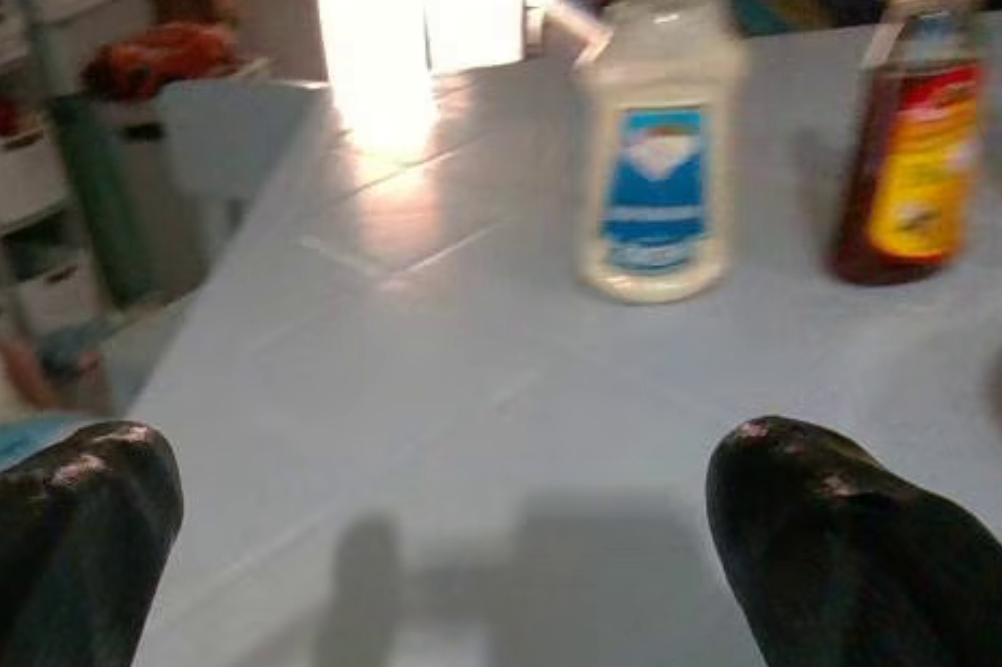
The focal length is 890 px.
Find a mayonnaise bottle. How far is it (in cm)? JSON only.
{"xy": [664, 76], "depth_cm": 31.3}
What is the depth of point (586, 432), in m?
0.295
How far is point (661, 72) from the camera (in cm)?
31.2
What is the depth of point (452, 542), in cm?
25.7
